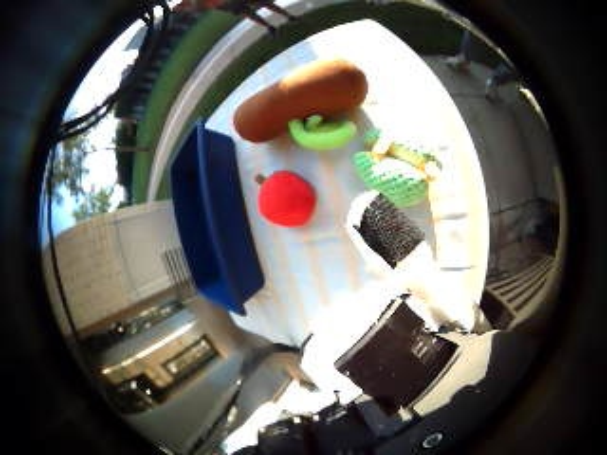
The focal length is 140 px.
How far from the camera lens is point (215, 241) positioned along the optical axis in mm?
217

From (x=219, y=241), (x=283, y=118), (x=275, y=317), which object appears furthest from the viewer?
(x=275, y=317)

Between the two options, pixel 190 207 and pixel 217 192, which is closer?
pixel 217 192

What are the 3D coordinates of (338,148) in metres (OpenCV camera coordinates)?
(0.052, -0.108, 0.190)

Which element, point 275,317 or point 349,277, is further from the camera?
point 275,317

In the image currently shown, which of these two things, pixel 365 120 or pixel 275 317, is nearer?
pixel 365 120

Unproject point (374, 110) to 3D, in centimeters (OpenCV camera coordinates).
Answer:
(10.0, -15.7, 15.3)

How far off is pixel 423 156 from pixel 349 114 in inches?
5.17

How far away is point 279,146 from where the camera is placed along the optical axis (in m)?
0.236

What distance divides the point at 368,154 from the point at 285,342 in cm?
49.2

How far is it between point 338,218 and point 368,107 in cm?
17.2

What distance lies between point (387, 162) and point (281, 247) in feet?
0.737

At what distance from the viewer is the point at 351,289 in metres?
0.221

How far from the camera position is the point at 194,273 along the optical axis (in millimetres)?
344

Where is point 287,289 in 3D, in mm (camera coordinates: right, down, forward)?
(-32, 140, 291)

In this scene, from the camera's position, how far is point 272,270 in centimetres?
30.2

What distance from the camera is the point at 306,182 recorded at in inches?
7.46

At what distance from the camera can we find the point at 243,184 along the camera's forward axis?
0.972ft

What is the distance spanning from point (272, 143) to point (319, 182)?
12.3cm

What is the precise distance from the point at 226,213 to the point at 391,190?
260mm

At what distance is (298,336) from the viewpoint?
31.4cm

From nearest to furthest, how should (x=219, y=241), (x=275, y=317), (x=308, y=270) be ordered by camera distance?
(x=219, y=241), (x=308, y=270), (x=275, y=317)

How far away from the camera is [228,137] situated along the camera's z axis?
26.7 cm
